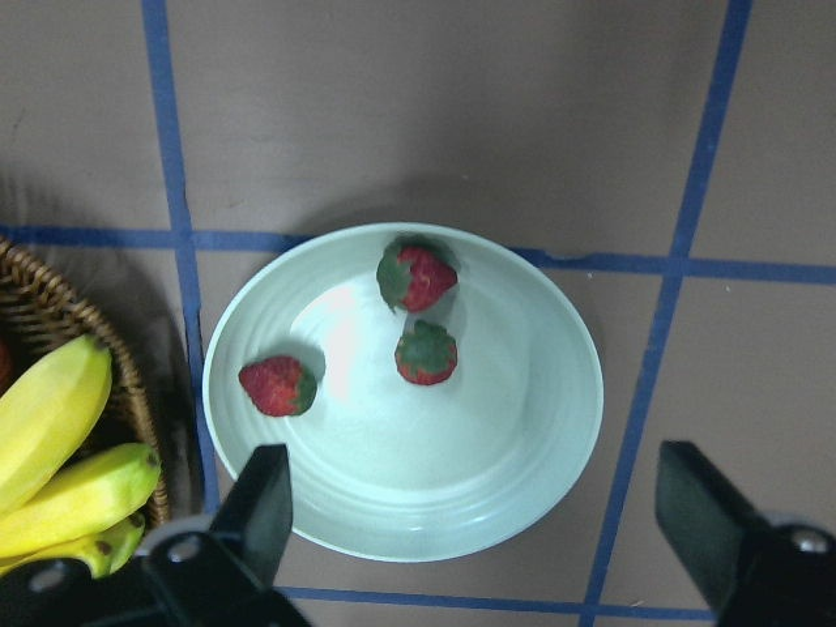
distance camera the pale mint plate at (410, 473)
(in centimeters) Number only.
34.1
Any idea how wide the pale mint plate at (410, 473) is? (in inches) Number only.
7.6
